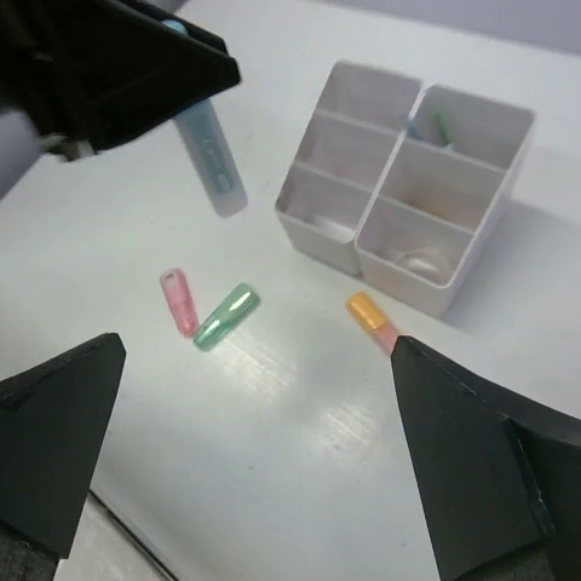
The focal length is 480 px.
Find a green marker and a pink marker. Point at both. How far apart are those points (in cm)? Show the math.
Green marker: at (226, 315), depth ≈ 50.8 cm
Pink marker: at (177, 301), depth ≈ 53.1 cm
Gap in the image plane ≈ 5.9 cm
Depth gap = 53.1 - 50.8 = 2.3 cm
Total distance = sqrt(gap in the image plane^2 + depth gap^2) = sqrt(5.9^2 + 2.3^2) = 6.3 cm
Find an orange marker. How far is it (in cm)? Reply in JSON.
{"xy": [369, 317], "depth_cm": 45.8}
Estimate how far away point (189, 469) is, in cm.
45.8
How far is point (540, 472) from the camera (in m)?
0.067
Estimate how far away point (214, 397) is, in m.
0.482
